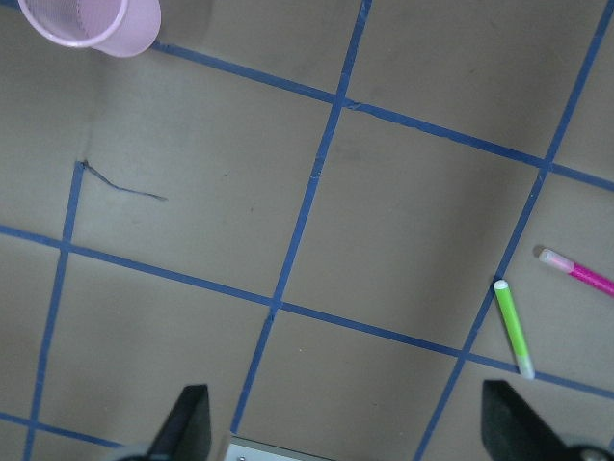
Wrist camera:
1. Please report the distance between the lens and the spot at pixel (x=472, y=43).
17.8 in.
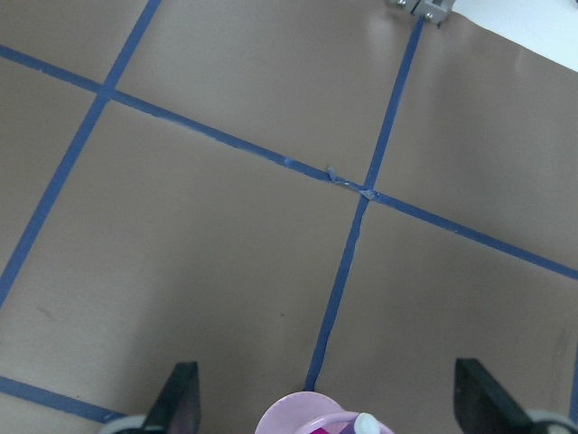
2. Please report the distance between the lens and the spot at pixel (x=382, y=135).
15.8 in.
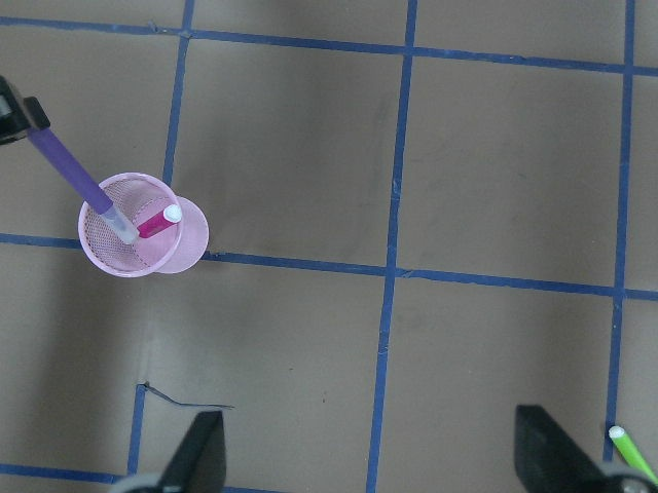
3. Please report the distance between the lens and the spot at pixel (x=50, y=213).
20.0 in.
